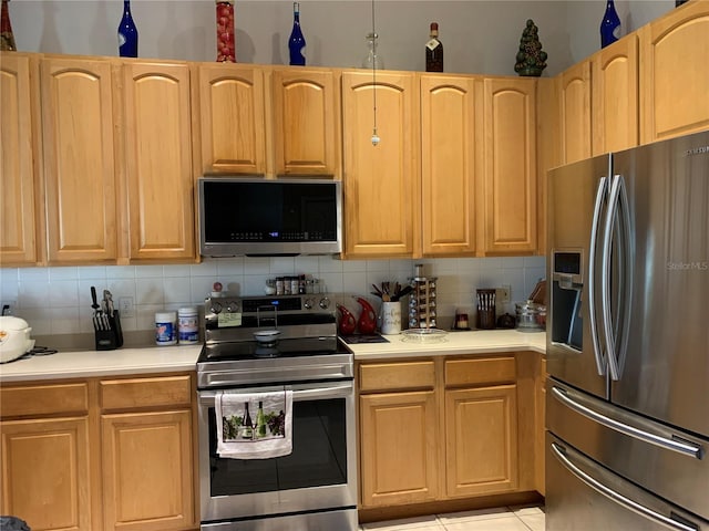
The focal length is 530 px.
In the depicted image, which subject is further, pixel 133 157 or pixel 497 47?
pixel 497 47

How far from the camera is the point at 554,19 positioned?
3.41 m

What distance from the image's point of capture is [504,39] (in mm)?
3361

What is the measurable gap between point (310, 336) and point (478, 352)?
35.0 inches

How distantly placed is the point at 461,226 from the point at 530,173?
51 centimetres

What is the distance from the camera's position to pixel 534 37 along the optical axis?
3086mm

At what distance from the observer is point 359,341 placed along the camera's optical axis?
2898mm

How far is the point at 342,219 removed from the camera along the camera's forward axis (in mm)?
2816

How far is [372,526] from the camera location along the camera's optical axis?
2.71 m

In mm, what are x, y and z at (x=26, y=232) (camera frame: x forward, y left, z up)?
(2537, 1574, 157)

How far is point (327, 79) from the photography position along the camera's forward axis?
2789 millimetres

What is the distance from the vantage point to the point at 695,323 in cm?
161

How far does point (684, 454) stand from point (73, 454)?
7.90 feet

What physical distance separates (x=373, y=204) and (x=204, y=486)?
5.33 feet

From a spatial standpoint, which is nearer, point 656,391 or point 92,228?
point 656,391

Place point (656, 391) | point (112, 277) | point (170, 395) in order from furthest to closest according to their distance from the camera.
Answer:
point (112, 277)
point (170, 395)
point (656, 391)

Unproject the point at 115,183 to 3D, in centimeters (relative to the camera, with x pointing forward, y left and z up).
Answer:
(263, 119, 41)

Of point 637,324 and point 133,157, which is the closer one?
point 637,324

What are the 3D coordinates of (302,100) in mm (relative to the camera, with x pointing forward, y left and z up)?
(2766, 269, 865)

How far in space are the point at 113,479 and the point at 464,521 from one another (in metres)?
1.73

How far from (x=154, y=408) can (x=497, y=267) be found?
2161mm

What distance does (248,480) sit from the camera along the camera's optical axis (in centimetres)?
246

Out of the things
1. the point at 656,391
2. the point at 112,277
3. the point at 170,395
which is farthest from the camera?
the point at 112,277
